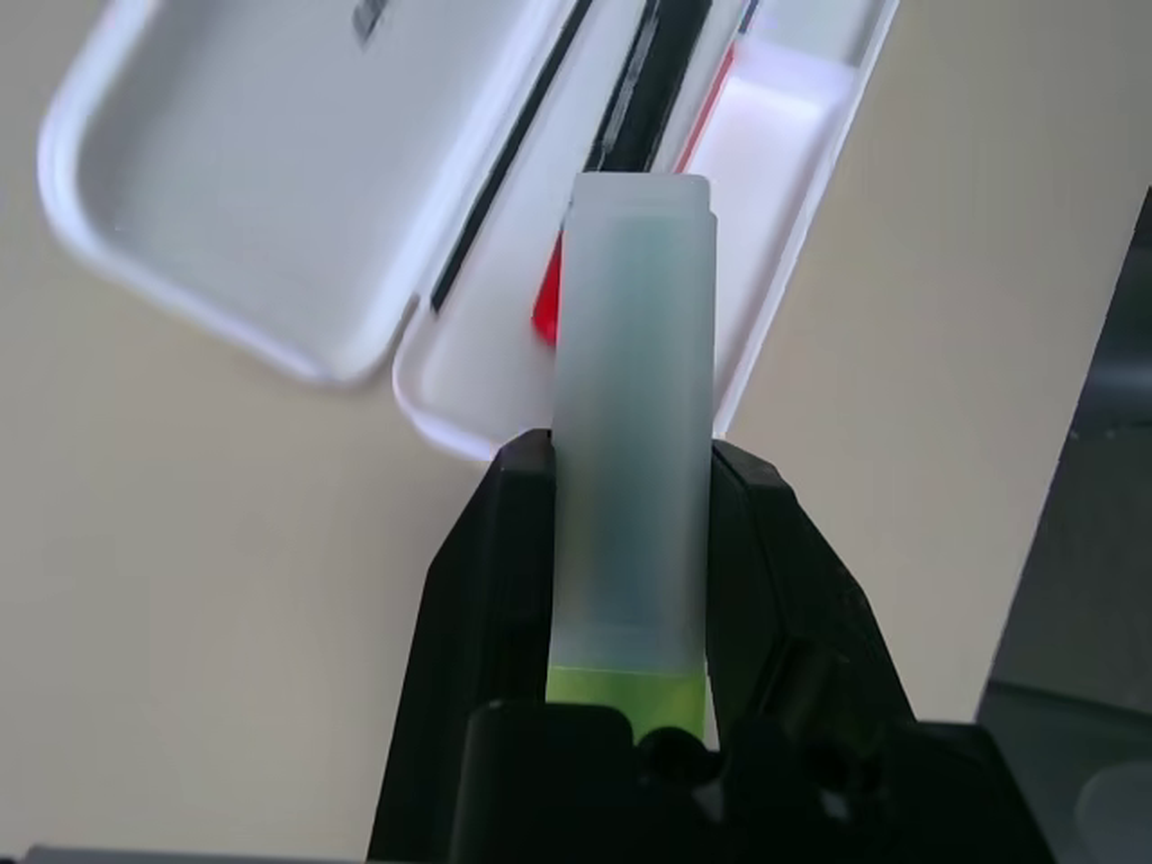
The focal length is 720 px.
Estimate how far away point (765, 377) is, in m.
0.19
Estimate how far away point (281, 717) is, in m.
0.18
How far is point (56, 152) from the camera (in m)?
0.12
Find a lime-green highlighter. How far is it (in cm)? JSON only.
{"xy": [638, 314], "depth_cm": 10.7}
